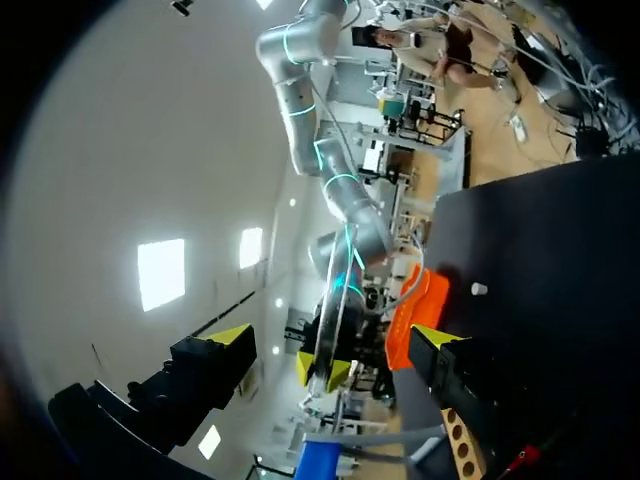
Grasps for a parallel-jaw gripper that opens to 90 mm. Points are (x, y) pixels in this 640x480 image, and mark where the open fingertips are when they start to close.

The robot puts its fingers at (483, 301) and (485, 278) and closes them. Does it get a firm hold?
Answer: Yes

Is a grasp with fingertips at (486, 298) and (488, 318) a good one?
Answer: No

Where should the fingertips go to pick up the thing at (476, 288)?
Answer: [[481, 301], [485, 279]]

